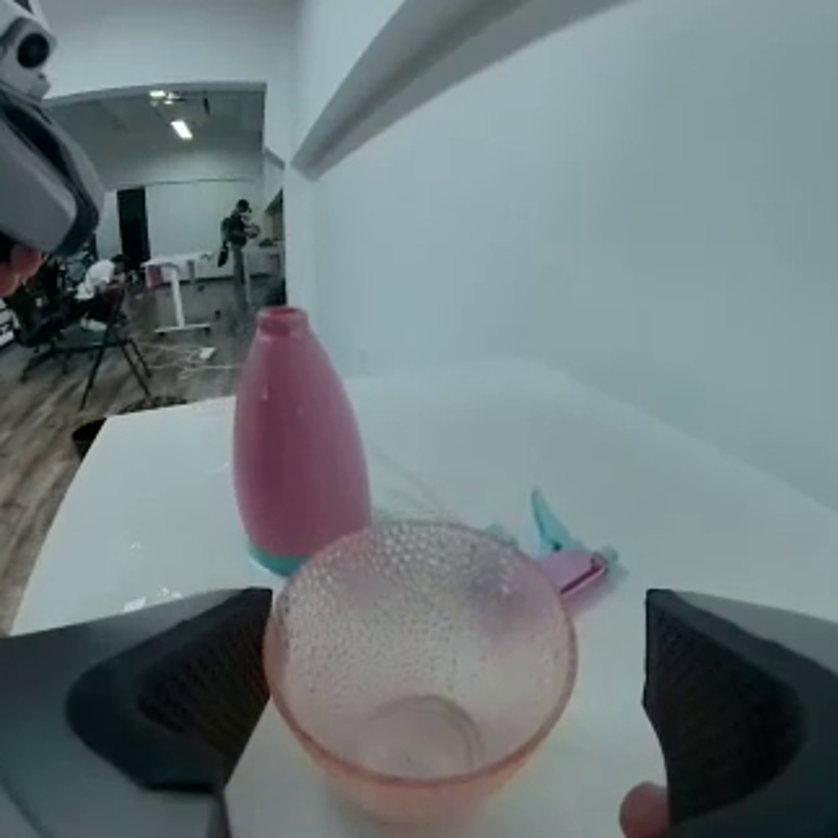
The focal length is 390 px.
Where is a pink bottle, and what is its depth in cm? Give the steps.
Pixel: (297, 450)
Opposite edges: (235, 449), (355, 427)
Size in the image = √((355 − 235)² + (449 − 427)²) = 122 px
Real size ≈ 6.8 cm
Depth = focal length × real size ÷ size in the image = 390 × 6.8 ÷ 122 = 21.7 cm
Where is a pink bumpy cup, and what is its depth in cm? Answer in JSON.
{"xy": [419, 647], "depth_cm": 9.6}
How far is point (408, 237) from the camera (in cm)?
121.3
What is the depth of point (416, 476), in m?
0.341
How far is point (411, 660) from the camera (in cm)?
9.6
